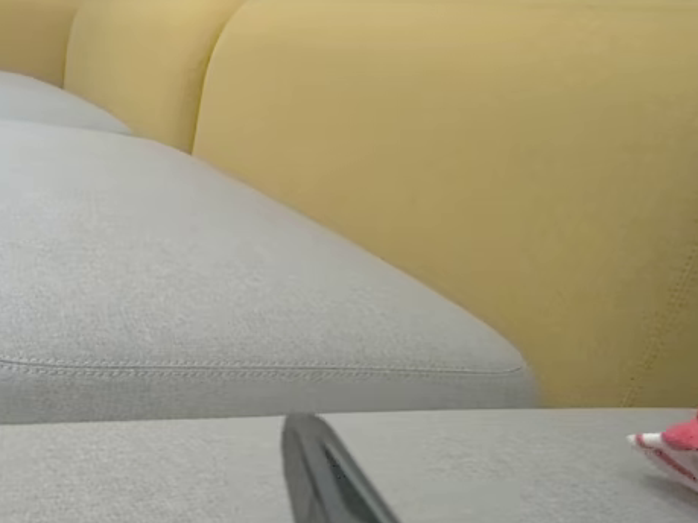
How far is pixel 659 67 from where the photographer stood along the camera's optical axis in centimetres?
77.9

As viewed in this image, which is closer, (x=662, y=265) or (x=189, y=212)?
(x=662, y=265)

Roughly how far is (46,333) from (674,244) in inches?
21.39

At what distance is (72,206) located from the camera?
2.482ft

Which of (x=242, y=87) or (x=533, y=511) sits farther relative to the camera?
(x=242, y=87)

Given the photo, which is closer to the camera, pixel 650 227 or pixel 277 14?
pixel 650 227

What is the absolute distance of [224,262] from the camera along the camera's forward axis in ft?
2.217

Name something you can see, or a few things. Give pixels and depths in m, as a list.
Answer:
- yellow sofa backrest [572, 163]: 0.824 m

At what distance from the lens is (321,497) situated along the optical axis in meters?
0.086

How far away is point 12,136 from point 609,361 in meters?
0.889

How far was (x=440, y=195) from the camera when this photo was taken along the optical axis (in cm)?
96.1

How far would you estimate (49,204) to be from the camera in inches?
29.26

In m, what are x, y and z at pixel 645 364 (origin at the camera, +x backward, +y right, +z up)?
(-0.760, 0.260, -0.097)

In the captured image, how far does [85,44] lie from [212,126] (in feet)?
3.332

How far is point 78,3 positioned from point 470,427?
2.463m

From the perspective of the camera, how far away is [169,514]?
265 millimetres

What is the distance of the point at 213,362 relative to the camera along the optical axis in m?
0.538

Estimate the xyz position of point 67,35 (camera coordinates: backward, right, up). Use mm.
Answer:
(-2504, -940, 781)
